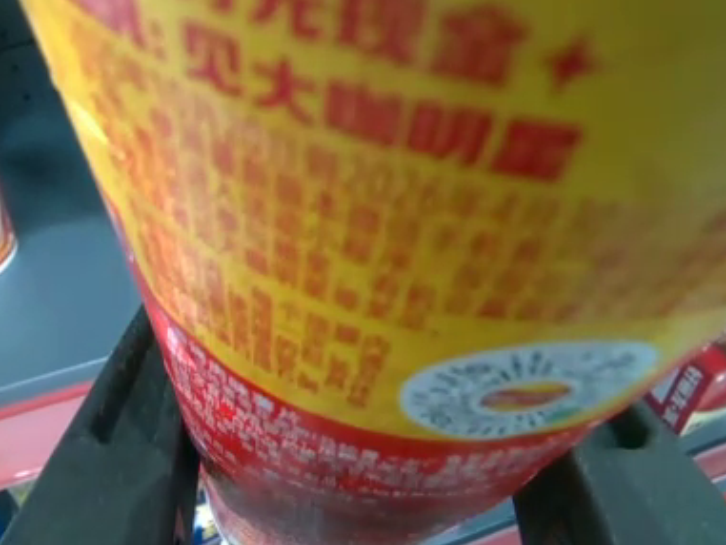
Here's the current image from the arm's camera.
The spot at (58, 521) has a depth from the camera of 6.9 centimeters.
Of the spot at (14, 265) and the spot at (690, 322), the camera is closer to the spot at (690, 322).
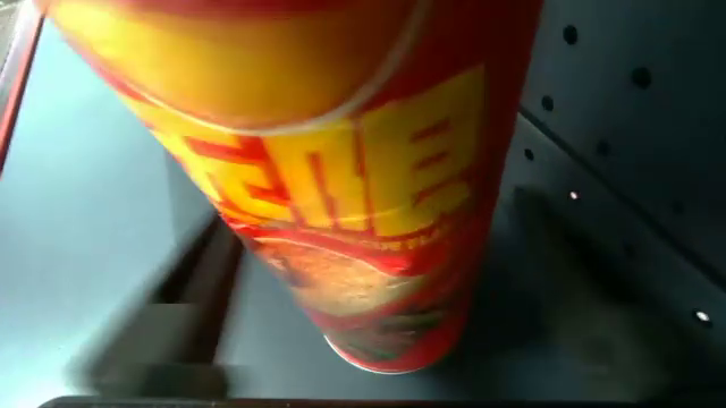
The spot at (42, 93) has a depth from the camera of 33.9 centimeters.
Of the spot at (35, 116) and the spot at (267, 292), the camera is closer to the spot at (267, 292).
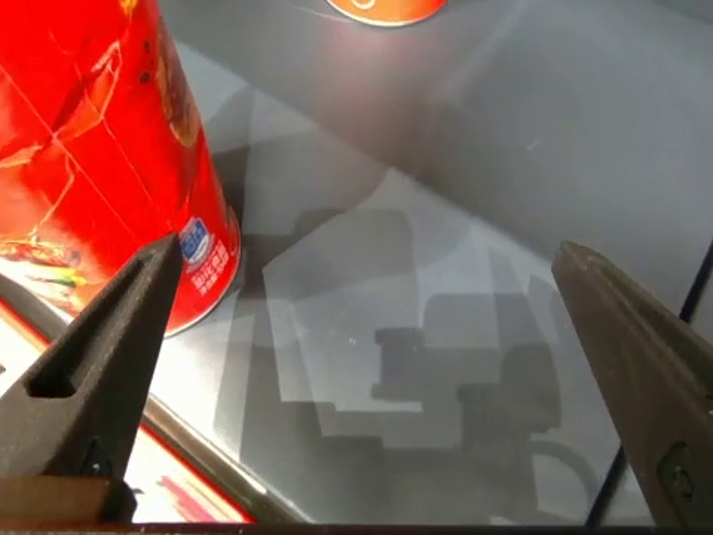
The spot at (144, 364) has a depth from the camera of 9.3 centimeters.
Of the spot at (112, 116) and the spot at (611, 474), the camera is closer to the spot at (112, 116).
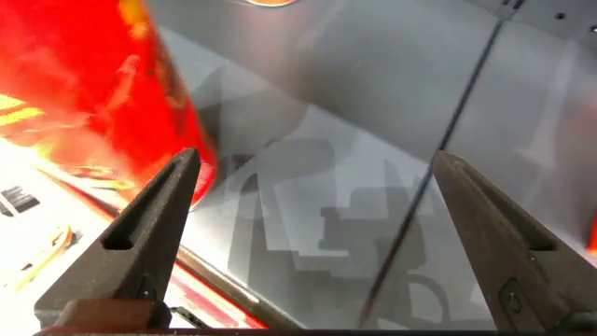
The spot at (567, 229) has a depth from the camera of 19.0 centimeters.
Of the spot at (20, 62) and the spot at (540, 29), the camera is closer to the spot at (20, 62).
